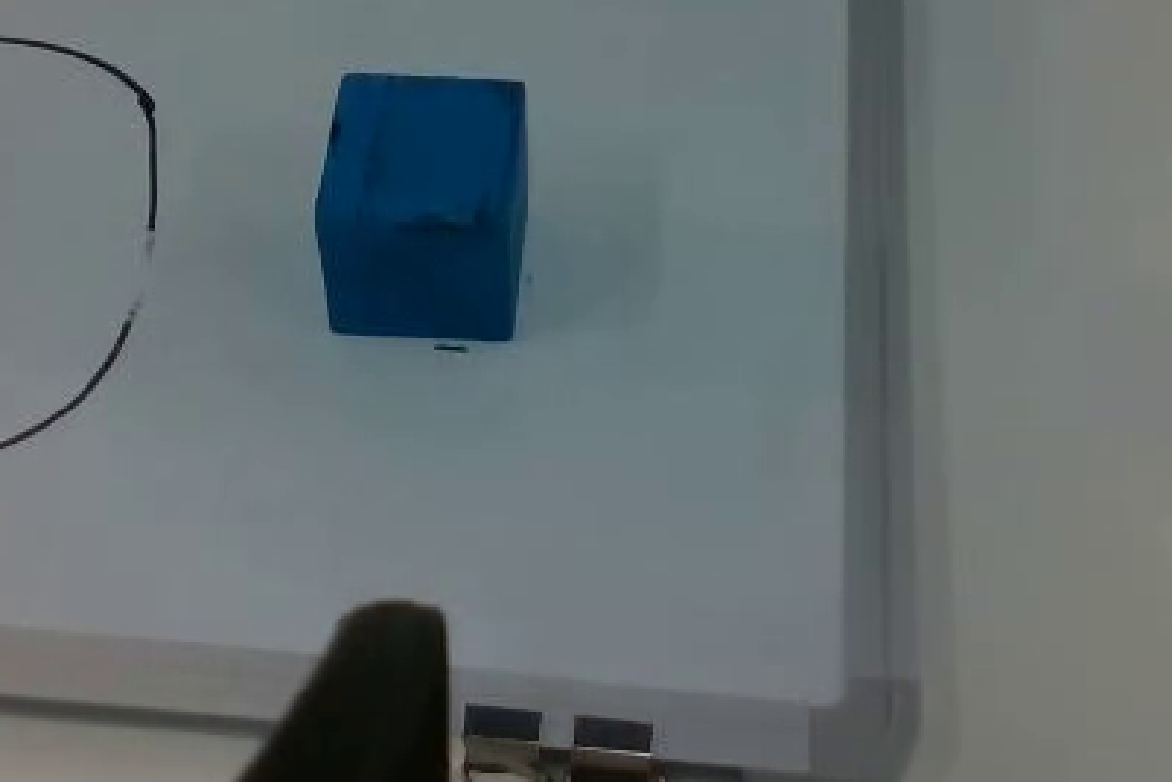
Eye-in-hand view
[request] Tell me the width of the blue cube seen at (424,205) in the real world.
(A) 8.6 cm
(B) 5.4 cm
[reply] (B)
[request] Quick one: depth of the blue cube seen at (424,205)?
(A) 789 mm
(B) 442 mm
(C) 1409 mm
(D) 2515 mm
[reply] (B)
